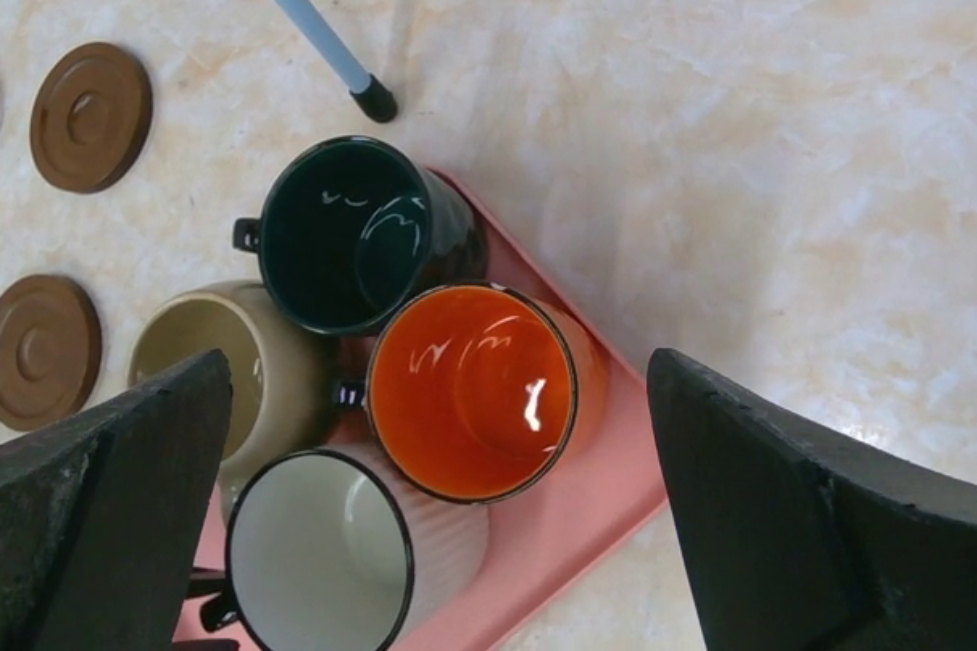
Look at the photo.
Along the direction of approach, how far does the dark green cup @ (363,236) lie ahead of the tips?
Approximately 0.183 meters
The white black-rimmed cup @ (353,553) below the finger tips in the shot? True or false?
True
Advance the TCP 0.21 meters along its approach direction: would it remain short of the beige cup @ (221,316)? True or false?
False
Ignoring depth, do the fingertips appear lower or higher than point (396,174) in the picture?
Lower
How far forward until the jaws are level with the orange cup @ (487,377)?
Approximately 0.104 meters
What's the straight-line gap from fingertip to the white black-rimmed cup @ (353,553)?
Approximately 0.191 meters
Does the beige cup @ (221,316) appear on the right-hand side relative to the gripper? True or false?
False
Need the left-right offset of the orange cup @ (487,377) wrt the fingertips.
0.020 meters to the right
